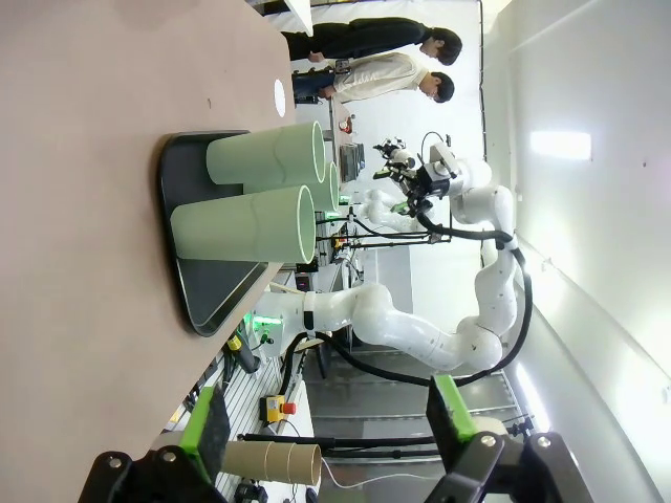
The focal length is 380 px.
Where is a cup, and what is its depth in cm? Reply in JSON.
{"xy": [264, 225], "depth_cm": 37.8}
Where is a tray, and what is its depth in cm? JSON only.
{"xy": [211, 287], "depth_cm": 50.6}
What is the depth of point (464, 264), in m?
3.995
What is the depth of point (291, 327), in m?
1.037
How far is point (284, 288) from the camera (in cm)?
109.2
